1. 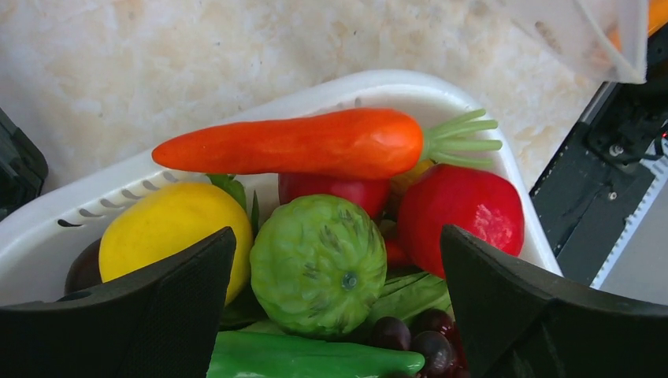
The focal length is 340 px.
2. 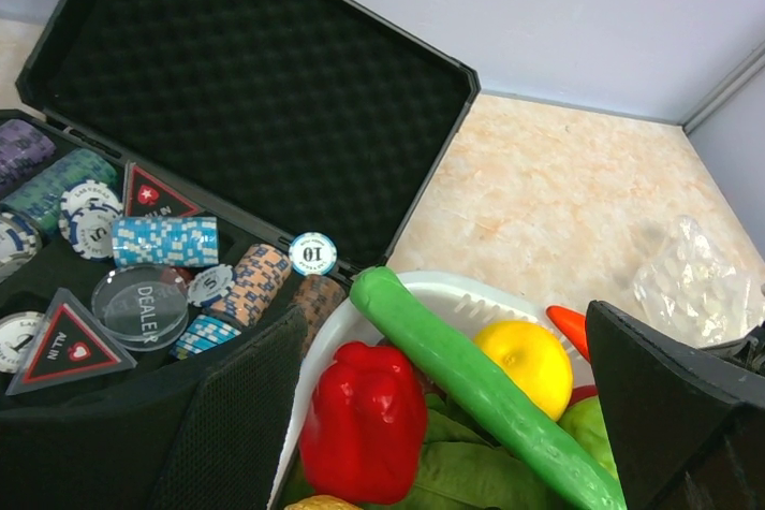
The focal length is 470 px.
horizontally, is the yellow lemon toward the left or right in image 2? Right
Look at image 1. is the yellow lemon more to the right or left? Left
